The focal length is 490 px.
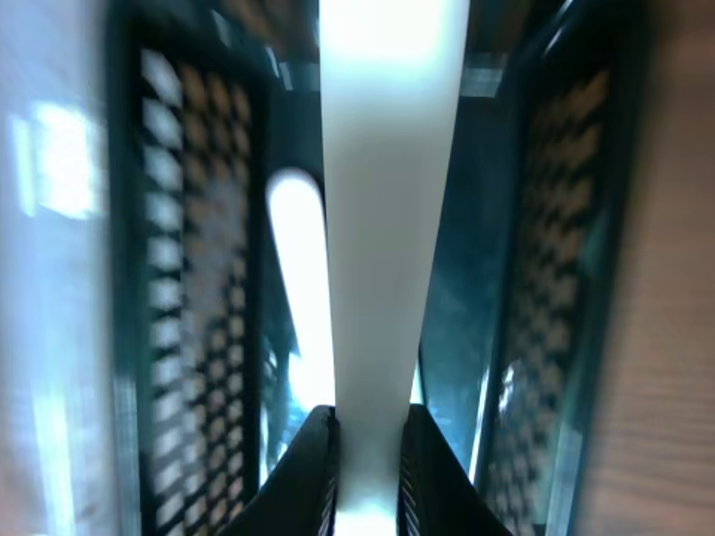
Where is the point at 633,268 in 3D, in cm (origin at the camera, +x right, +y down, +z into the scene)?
(11.0, 0.0, 18.9)

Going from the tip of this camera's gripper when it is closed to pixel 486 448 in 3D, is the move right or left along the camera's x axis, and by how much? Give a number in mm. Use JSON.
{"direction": "right", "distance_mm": 55}

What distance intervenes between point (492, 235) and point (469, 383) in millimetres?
64

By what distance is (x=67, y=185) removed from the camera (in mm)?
226

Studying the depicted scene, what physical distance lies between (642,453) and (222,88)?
22.3 cm

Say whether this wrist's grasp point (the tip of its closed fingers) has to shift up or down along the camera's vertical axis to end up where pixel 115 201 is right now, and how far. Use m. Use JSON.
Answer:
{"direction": "up", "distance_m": 0.054}

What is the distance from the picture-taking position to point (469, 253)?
197 mm

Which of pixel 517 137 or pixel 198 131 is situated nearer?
pixel 198 131

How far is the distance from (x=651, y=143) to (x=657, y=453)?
12.8cm

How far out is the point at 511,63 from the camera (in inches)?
7.14

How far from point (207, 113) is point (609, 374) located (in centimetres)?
18.7

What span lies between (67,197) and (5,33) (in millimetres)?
77

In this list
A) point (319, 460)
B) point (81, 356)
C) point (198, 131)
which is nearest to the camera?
point (319, 460)

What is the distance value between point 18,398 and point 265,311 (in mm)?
145

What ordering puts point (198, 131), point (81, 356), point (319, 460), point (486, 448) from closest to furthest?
point (319, 460) → point (198, 131) → point (486, 448) → point (81, 356)

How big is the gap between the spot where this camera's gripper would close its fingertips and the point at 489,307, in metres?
0.12

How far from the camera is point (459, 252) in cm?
19.8

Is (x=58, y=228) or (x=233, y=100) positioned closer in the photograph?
(x=233, y=100)

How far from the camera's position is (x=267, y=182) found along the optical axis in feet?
0.66

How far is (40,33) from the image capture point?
21.6 centimetres

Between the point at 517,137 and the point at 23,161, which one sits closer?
the point at 517,137

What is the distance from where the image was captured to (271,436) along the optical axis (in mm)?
221

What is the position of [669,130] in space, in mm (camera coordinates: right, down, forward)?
(118, -52, 179)

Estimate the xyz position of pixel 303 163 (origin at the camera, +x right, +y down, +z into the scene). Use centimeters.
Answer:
(-2.2, -4.3, 19.8)

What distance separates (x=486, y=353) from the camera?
0.668 ft

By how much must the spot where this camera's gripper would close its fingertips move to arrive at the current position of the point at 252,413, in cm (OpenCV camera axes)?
(-4.8, 3.0, 12.1)

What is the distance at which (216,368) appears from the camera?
195 millimetres
